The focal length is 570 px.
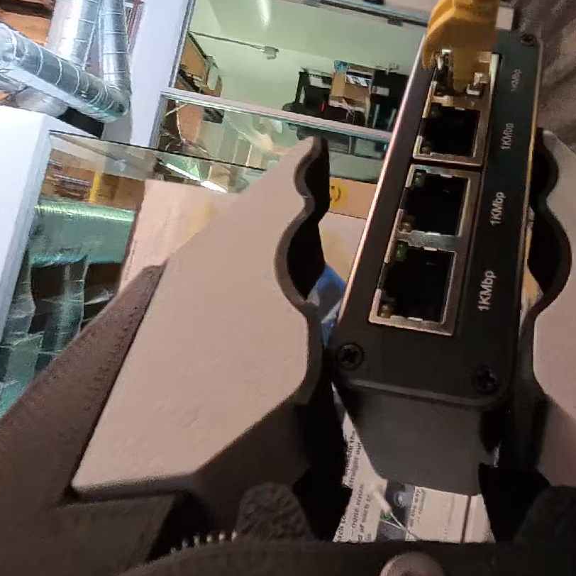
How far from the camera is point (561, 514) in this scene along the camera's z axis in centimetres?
5.8

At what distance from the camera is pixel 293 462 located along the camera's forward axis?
80mm

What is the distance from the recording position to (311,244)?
10.9 cm

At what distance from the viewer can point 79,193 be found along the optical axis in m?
4.481

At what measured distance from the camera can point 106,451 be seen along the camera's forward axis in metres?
0.077

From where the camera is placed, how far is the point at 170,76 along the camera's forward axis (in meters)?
4.074
